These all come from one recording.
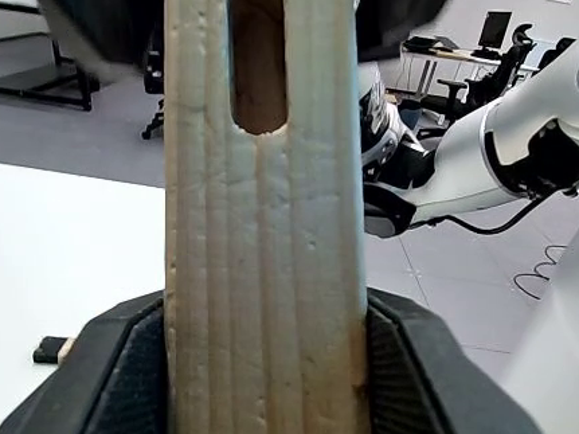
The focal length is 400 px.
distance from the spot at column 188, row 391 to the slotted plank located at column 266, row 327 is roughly 2.0 cm
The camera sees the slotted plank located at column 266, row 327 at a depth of 7.8 cm.
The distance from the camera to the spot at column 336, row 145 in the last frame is 8.5 cm.
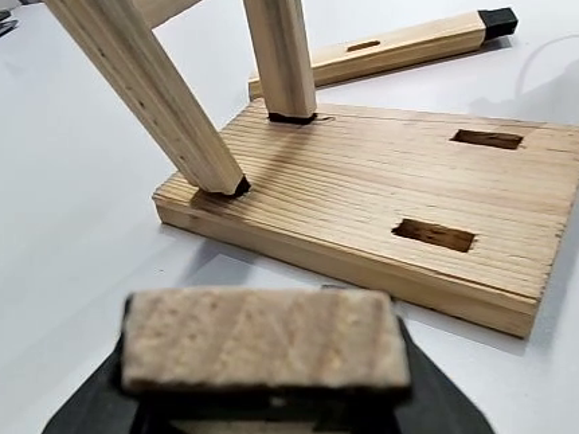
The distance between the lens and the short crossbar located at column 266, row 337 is 5.7 cm.
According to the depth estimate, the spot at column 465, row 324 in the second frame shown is 19.9 cm from the camera.
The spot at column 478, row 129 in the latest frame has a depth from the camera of 27.4 cm.
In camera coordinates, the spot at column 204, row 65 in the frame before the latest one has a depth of 8.8 cm.
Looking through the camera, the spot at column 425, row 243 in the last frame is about 20.9 cm away.
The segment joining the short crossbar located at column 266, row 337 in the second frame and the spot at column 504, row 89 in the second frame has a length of 36.2 cm.
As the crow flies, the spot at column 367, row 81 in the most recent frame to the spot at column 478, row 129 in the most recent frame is 15.8 cm.
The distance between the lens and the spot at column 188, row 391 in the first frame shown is 7.5 cm.
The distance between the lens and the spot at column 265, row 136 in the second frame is 31.4 cm.
